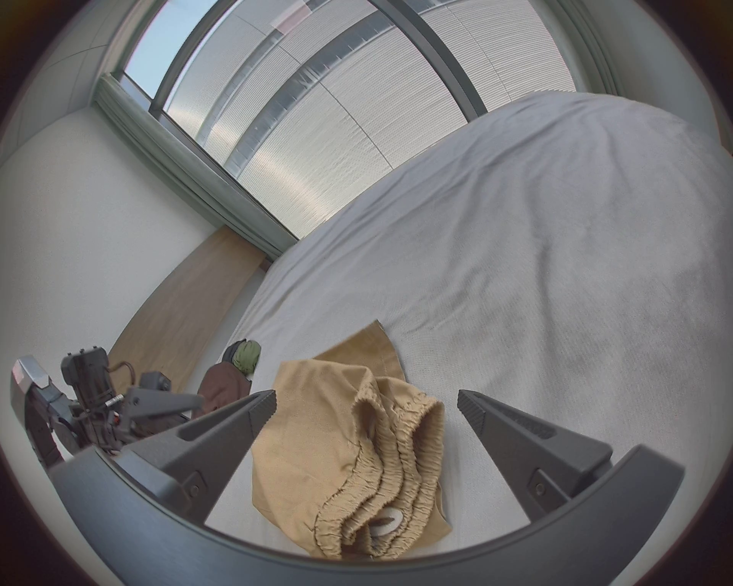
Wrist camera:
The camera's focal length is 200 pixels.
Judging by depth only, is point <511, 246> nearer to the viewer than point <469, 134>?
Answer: Yes.
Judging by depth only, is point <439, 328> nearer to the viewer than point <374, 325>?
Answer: Yes.
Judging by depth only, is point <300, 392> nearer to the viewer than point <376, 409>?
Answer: No.
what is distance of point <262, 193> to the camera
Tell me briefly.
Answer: Estimated at 1157 mm.
